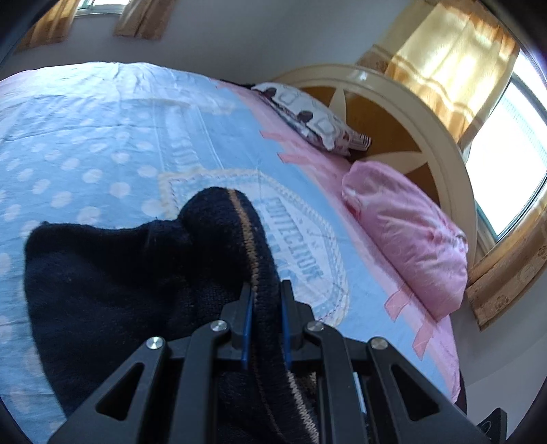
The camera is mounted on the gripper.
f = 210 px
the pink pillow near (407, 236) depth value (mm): 471
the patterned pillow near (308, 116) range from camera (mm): 771
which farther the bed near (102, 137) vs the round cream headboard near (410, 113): round cream headboard
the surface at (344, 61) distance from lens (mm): 896
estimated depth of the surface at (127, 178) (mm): 242
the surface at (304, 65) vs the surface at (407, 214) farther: surface at (304, 65)
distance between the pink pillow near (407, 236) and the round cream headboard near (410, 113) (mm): 683
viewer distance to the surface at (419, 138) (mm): 687
